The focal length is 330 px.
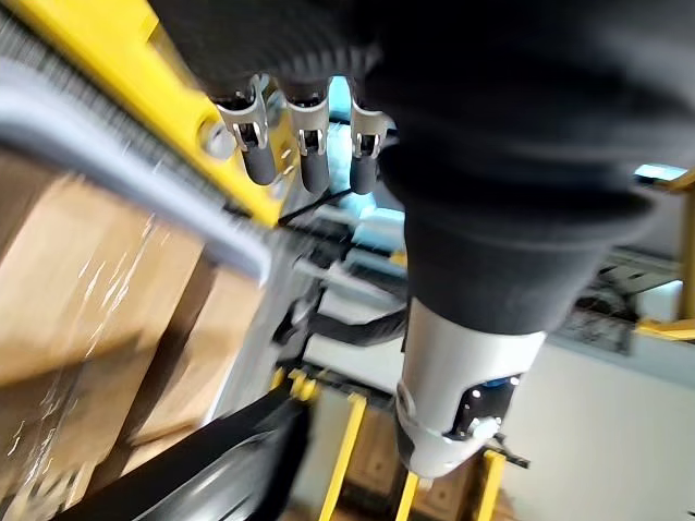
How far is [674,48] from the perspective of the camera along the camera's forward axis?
4.1 cm

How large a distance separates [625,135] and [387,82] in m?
0.038

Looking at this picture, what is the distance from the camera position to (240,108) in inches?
4.74

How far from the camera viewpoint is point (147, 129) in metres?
0.733

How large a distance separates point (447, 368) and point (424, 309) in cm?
2.4

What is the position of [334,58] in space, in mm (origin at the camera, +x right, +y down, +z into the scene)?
(-2, -38, 64)

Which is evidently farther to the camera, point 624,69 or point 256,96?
point 256,96

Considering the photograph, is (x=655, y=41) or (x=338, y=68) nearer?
(x=655, y=41)

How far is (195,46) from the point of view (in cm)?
7.3

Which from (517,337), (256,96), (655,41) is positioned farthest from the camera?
(256,96)

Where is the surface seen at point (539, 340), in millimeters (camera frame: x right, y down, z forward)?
(54, 22, 90)

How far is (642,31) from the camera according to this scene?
4.1 cm

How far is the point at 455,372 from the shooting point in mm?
97

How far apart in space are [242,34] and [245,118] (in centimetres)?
6.5

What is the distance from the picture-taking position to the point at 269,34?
6.5cm

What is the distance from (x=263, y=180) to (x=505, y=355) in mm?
147

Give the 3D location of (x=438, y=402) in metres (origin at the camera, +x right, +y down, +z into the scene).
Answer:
(0.032, 0.050, 0.113)

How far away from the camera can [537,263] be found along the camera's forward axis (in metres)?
0.063

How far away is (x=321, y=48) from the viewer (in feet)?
0.207

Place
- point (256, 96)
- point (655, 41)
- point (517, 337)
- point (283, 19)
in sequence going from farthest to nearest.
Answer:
point (256, 96)
point (517, 337)
point (283, 19)
point (655, 41)

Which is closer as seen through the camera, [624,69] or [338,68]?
[624,69]

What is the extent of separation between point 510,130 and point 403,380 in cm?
10.4
